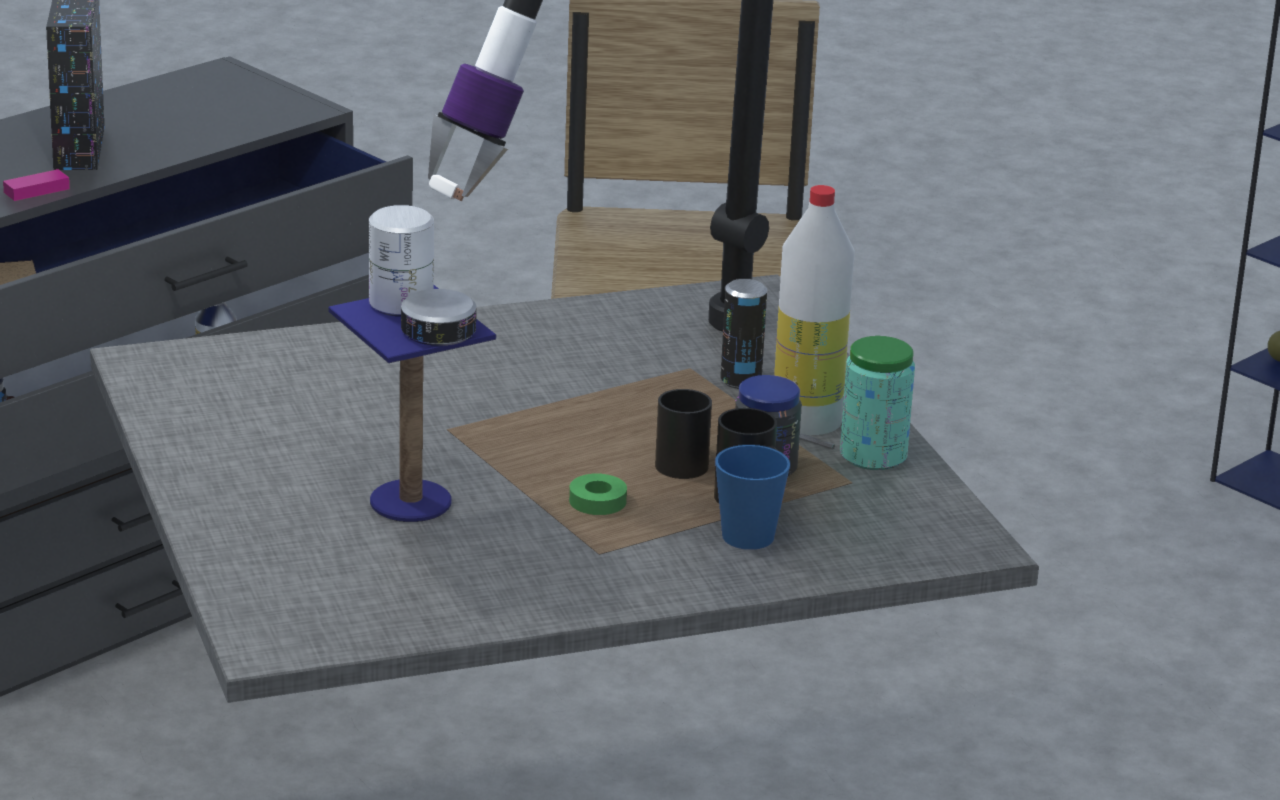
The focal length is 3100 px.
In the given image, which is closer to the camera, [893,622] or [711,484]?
[711,484]

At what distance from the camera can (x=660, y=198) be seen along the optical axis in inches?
259.74

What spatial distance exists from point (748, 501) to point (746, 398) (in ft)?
0.624

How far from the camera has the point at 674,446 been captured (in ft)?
12.160

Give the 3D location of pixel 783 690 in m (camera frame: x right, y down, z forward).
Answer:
(0.225, 0.455, 4.857)

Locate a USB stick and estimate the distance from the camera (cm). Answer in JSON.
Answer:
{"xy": [446, 187], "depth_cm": 358.5}

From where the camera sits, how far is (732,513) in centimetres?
355.7

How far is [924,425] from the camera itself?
5.693 metres

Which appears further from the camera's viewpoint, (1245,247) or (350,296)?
(1245,247)

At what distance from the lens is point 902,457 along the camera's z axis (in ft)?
12.366

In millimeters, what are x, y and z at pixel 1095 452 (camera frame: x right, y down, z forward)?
(827, 95, 5623)

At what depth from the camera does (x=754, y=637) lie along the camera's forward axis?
4.997 meters

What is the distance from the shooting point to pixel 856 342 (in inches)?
147.37

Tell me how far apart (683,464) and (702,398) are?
85 mm

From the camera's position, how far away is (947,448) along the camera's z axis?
221.04 inches

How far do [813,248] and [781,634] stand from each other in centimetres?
138.9

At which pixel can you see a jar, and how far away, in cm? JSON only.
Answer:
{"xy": [877, 403], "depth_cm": 371.8}

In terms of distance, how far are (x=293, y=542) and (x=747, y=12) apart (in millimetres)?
918
